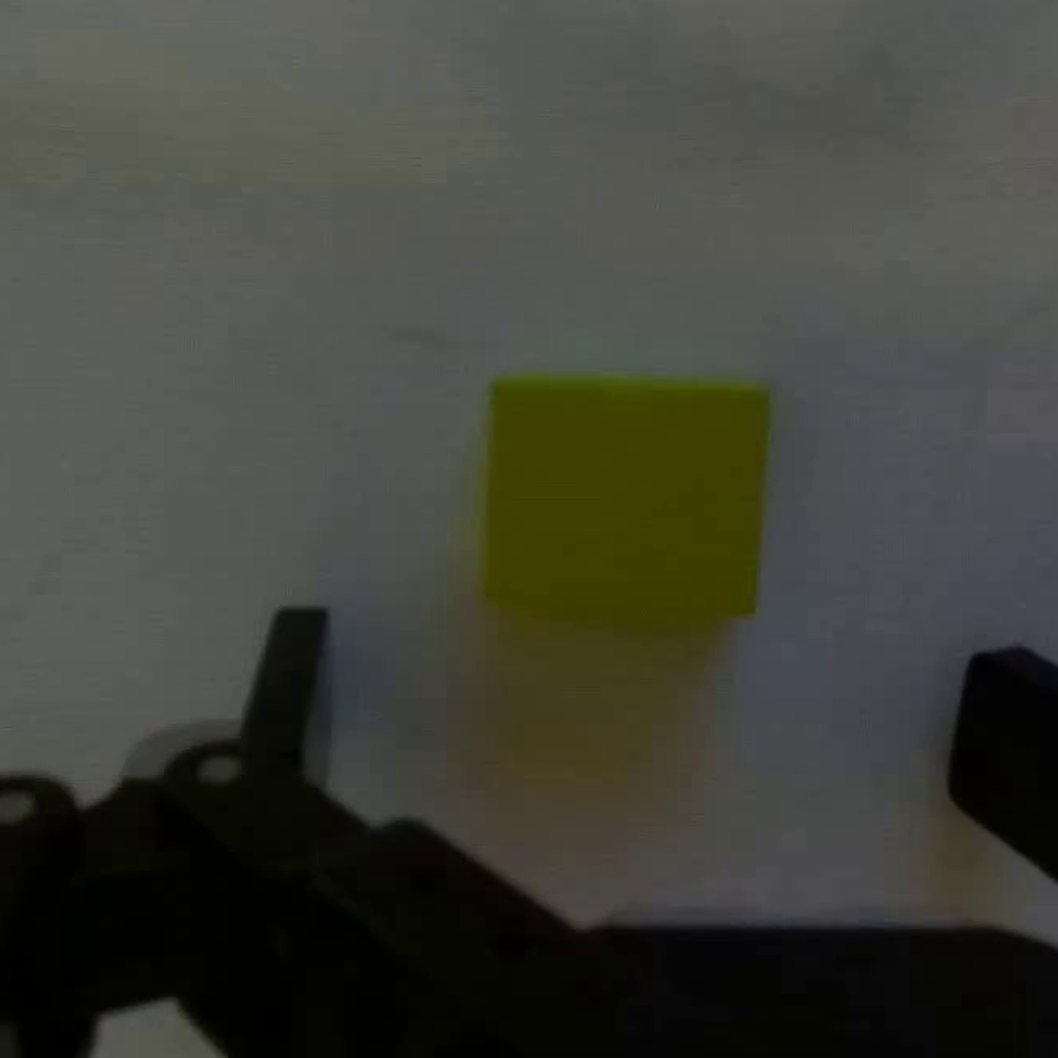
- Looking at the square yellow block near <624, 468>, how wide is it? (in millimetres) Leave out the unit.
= 32
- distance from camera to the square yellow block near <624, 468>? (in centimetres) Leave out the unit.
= 13.8
